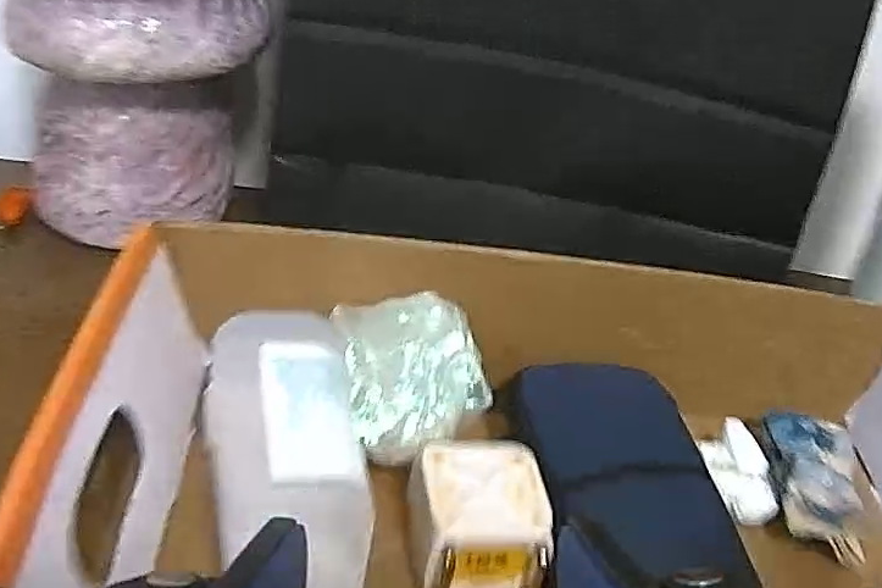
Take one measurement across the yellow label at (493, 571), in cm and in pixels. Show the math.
Physical span: about 2.6 cm
Edges: (451, 571), (532, 571)
Span in the image = 532 - 451 = 81 px
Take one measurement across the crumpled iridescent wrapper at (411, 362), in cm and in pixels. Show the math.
Physical span: about 5.3 cm
Edges: (398, 297), (429, 444)
Span in the image = sqrt((429 - 398)^2 + (444 - 297)^2) = 150 px
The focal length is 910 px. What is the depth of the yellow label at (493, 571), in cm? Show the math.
Distance from the camera = focal length * physical span / span in the image = 910 * 2.6 / 81 = 29.2 cm
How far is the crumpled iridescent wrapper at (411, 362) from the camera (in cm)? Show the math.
Distance from the camera = focal length * physical span / span in the image = 910 * 5.3 / 150 = 32.2 cm
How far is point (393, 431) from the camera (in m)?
0.297
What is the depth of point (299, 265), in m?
0.334
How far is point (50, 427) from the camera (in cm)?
22.3
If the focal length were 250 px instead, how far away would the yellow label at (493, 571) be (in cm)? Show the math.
Distance from the camera = focal length * physical span / span in the image = 250 * 2.6 / 81 = 8.0 cm
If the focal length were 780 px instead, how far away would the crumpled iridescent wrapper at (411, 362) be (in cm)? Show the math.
Distance from the camera = focal length * physical span / span in the image = 780 * 5.3 / 150 = 27.6 cm
